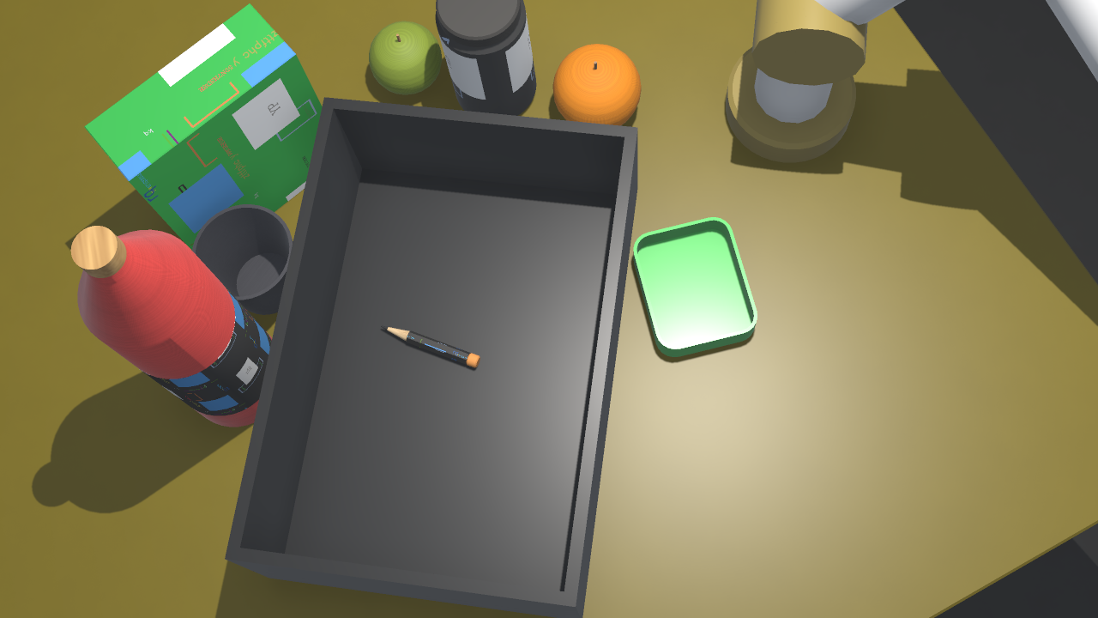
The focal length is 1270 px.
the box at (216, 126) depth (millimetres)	991
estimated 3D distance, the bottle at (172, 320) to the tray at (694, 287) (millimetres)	449
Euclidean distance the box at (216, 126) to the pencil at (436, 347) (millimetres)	257
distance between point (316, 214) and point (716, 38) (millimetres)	412
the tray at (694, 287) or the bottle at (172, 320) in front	bottle
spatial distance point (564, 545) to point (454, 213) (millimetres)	311
